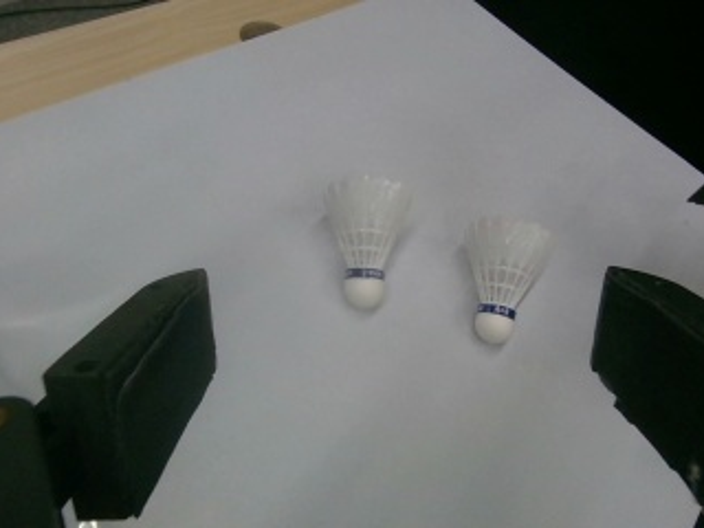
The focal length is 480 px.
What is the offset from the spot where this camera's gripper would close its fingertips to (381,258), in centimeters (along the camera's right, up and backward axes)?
(0.8, 1.0, -19.5)

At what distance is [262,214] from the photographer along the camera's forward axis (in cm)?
33.6

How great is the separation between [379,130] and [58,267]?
0.858 ft

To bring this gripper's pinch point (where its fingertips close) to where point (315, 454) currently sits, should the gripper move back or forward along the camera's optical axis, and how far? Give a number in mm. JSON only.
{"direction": "forward", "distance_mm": 151}

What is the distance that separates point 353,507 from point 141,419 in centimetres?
21.8

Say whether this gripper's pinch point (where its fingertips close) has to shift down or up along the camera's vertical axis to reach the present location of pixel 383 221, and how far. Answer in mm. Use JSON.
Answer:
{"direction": "up", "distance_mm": 34}

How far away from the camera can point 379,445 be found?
275 millimetres

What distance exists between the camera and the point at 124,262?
0.294 m

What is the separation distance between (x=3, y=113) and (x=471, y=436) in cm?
40.4

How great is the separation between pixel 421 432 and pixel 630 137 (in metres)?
0.400

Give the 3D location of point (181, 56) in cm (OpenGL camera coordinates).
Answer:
(-15.5, 18.9, -43.0)

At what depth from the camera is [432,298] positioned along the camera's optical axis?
335 mm

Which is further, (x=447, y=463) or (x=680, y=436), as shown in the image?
(x=447, y=463)

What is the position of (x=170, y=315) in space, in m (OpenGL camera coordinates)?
(-0.030, -0.008, -0.078)

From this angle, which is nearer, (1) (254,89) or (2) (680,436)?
(2) (680,436)

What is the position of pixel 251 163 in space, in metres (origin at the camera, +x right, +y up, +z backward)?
(-0.075, 0.075, -0.356)

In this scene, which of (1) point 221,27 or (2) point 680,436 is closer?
(2) point 680,436

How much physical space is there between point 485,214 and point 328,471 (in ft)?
0.766

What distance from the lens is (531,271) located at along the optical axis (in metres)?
0.320

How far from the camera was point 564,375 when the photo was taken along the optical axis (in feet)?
1.077

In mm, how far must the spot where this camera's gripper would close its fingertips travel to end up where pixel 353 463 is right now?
187

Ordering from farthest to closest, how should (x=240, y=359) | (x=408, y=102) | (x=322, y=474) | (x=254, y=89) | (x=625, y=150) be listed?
(x=625, y=150), (x=408, y=102), (x=254, y=89), (x=240, y=359), (x=322, y=474)

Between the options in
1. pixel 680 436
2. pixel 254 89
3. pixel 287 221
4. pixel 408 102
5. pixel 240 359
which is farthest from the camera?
pixel 408 102

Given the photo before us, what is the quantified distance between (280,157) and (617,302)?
310 millimetres

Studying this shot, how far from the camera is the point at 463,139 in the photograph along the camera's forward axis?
428mm

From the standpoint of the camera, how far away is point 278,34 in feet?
1.449

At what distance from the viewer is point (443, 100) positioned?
0.450 m
